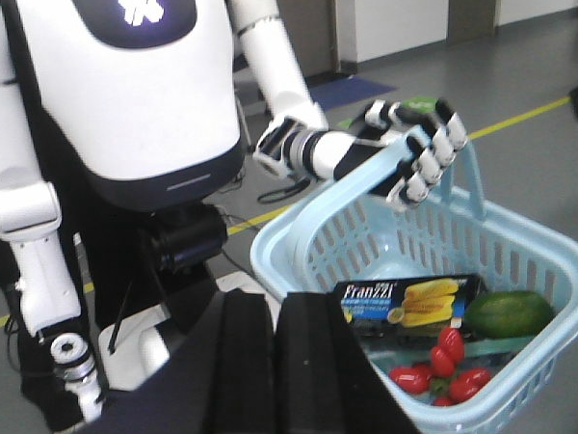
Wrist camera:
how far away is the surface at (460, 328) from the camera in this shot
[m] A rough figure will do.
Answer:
0.50 metres
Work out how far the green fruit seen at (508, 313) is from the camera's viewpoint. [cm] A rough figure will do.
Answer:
48 centimetres
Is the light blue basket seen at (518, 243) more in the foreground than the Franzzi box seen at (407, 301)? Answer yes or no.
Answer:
yes
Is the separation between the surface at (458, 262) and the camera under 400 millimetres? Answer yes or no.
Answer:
no
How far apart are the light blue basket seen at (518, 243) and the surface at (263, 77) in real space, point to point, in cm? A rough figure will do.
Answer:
52 centimetres
